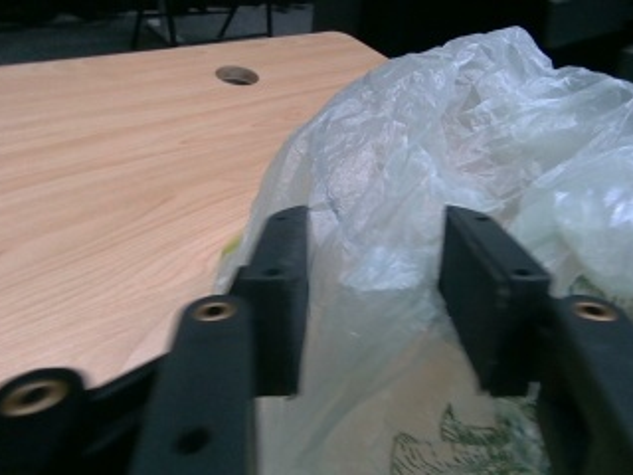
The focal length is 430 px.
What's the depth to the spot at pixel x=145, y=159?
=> Around 14.5 in.
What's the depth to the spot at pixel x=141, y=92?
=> Around 17.4 in.
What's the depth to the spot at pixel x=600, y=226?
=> Around 3.9 in.
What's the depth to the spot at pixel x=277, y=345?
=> Around 3.1 in.
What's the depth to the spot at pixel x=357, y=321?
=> Around 4.1 in.
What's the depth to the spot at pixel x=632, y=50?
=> Around 6.2 in.
